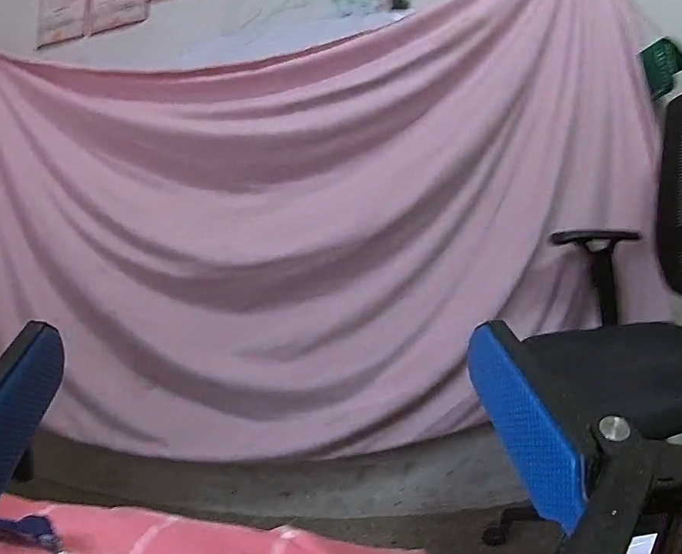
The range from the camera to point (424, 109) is 102 cm.
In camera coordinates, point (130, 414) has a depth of 103 cm.
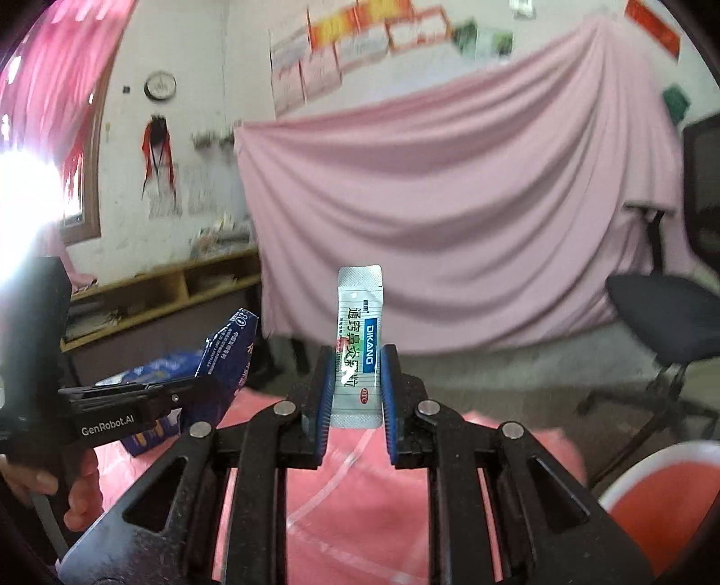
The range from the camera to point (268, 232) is 117 cm.
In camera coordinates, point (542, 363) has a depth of 85 cm.
